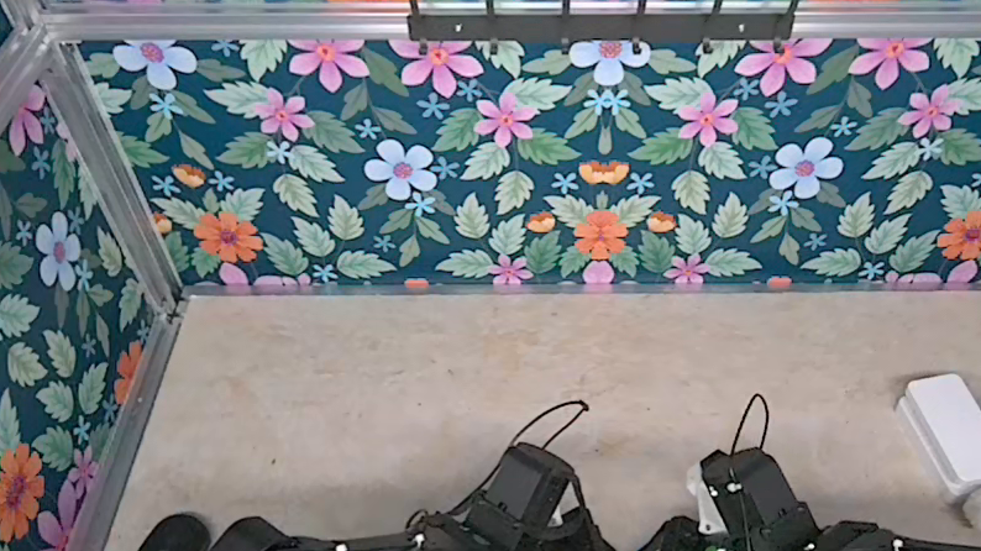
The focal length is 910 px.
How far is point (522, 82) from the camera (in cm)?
102.6
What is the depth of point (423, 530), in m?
0.689
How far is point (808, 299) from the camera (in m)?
1.229
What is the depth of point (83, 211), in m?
1.077
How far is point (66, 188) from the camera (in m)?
1.037
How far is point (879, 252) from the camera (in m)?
1.223
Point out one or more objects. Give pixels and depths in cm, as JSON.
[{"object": "black oval remote pad", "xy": [178, 547], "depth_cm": 95.8}, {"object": "white rectangular box", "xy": [953, 435], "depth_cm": 102.5}]
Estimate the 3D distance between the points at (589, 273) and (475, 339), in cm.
19.0
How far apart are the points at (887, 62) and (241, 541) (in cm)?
85.9
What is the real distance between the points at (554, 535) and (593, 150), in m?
0.496
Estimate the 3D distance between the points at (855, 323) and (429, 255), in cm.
57.7
